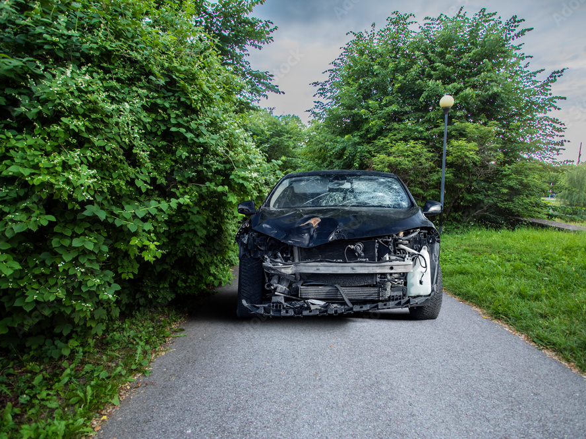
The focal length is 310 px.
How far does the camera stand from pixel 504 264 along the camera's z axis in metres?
5.30

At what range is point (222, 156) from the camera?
335 cm

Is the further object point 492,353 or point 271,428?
point 492,353

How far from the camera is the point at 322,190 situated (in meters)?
3.81

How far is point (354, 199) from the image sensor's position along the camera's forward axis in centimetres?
360

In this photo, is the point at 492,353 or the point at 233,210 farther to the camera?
the point at 233,210

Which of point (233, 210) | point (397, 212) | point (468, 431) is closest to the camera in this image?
point (468, 431)

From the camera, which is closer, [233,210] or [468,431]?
[468,431]

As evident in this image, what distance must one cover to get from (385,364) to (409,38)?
1383 centimetres

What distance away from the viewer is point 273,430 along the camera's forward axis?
6.09 ft

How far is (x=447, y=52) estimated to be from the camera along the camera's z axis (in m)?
11.5

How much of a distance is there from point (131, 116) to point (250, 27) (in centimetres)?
1258

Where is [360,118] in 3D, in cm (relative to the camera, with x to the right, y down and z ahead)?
(294, -433, 1335)

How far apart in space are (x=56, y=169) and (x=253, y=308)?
183 centimetres

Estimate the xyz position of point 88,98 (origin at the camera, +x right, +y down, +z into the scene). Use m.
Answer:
(-1.40, -0.83, 2.21)

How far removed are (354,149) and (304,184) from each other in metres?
9.50

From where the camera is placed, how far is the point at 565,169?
10119mm

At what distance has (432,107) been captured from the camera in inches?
450

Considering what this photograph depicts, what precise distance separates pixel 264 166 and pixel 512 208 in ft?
32.0

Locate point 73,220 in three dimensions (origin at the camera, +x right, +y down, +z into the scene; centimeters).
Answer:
(-163, 1, 239)

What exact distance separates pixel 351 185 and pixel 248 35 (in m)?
12.2

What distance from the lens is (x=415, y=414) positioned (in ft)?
6.48

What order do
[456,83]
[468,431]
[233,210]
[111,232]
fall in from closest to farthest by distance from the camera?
[468,431], [111,232], [233,210], [456,83]
